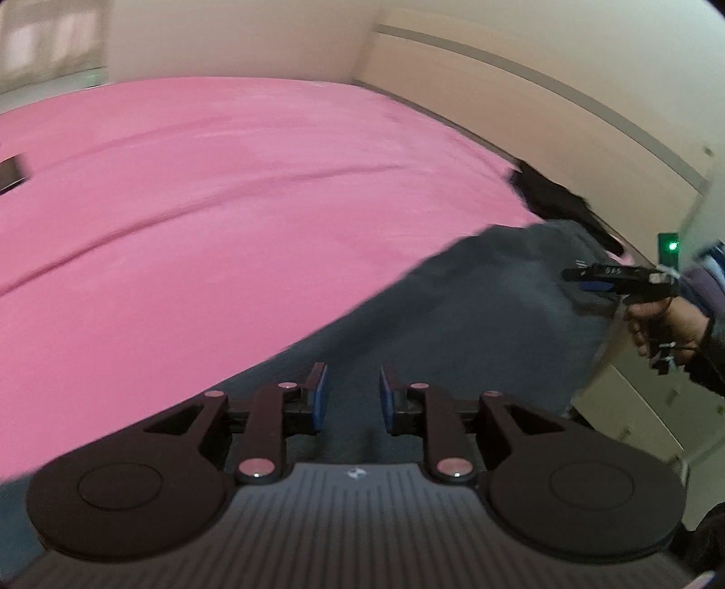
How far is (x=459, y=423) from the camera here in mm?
80

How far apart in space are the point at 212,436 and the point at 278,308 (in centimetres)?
20.3

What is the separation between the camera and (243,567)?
0.036 m

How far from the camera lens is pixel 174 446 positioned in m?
0.063

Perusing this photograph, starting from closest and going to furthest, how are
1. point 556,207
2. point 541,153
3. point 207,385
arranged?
point 207,385 < point 556,207 < point 541,153

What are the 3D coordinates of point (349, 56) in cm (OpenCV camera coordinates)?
(-4.3, -108.4, 120.7)

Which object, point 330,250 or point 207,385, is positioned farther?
point 330,250

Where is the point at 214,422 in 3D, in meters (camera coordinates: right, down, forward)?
(-0.039, 0.033, 0.080)

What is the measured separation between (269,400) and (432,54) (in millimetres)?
1523

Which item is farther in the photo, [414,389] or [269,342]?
[269,342]

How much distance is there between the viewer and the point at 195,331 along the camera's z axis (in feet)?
0.768

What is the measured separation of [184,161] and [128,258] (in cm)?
22.0

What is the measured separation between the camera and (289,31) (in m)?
0.957

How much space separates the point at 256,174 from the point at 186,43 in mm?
867

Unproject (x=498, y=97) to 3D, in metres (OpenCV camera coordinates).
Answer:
(0.516, -0.753, 1.005)

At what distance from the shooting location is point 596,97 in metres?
0.748

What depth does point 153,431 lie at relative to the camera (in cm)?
7.2

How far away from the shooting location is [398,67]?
4.126 ft

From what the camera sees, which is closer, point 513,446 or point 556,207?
point 513,446

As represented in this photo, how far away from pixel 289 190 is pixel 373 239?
0.134 metres

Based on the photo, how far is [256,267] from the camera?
0.301m

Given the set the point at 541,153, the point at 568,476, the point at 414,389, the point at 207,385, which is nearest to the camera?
the point at 568,476

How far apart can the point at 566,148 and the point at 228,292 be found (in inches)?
44.69
